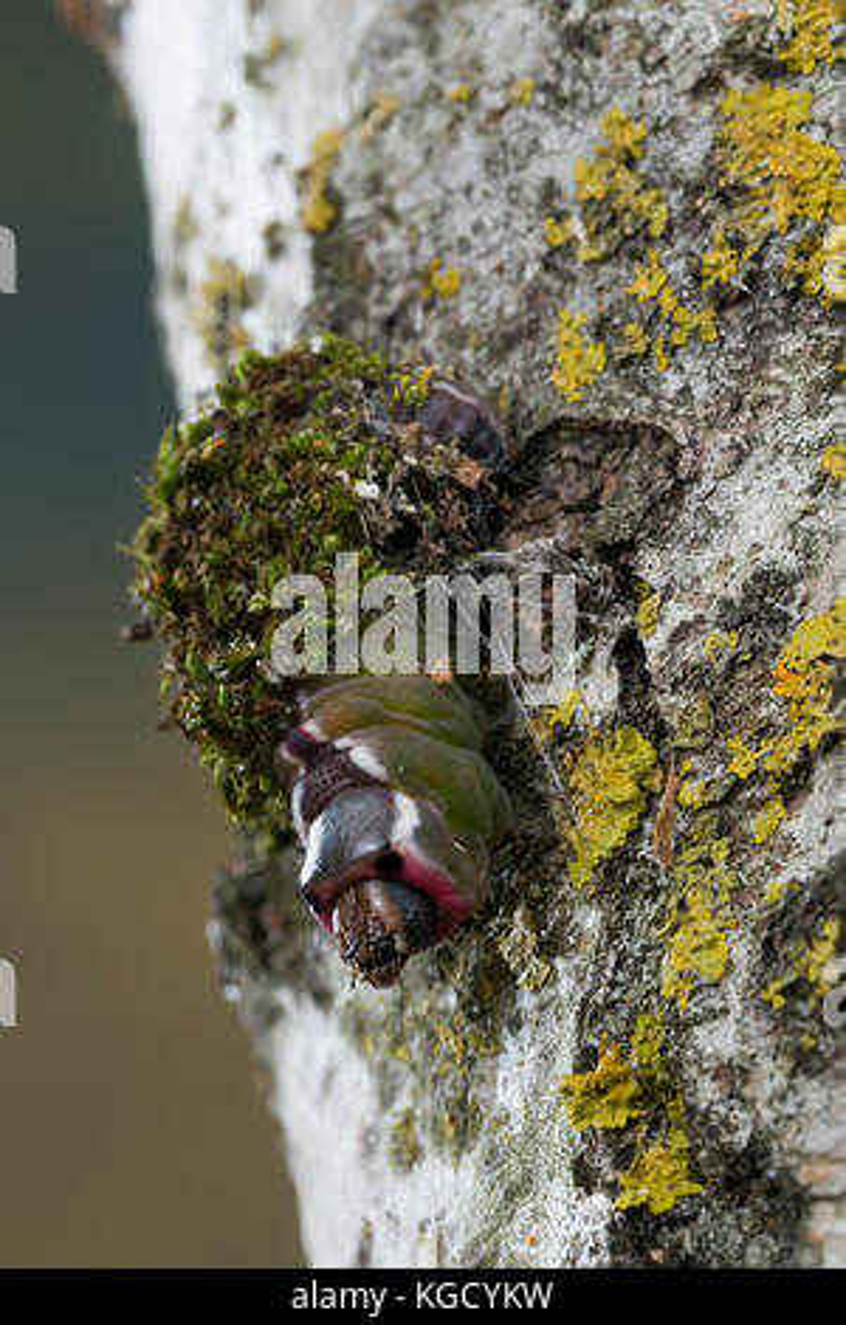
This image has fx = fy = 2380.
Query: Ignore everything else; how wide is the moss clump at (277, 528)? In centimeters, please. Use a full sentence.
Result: From the image, the width of the moss clump at (277, 528) is estimated at 2.1 centimeters.
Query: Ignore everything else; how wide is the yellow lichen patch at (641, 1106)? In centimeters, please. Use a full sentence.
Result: From the image, the width of the yellow lichen patch at (641, 1106) is estimated at 0.6 centimeters.
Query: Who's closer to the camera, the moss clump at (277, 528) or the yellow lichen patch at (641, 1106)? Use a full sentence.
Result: In the depth comparison of the moss clump at (277, 528) and the yellow lichen patch at (641, 1106), the closer one is the yellow lichen patch.
